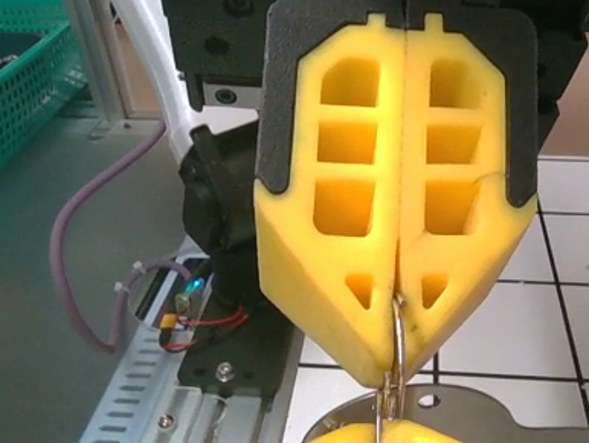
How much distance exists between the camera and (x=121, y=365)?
17.66 inches

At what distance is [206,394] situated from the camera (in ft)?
1.377

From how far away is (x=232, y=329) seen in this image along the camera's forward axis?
45.3 centimetres

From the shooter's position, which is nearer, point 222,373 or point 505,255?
point 505,255

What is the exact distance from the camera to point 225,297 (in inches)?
18.19

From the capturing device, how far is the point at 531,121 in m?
0.108

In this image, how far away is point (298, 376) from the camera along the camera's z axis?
42.4 centimetres

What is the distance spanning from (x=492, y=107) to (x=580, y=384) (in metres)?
0.352

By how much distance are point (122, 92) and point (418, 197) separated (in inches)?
27.86

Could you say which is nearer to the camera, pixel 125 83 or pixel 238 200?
pixel 238 200

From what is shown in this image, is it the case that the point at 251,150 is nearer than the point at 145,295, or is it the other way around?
the point at 251,150

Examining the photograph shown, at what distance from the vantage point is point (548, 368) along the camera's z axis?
406 mm

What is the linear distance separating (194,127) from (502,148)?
0.309 m

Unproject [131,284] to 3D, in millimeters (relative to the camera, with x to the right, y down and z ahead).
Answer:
(-131, 52, 508)

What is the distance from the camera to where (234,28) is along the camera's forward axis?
0.466ft

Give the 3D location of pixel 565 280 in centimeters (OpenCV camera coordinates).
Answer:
(22.3, 4.8, 47.4)

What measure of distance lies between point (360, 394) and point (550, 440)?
0.125 m
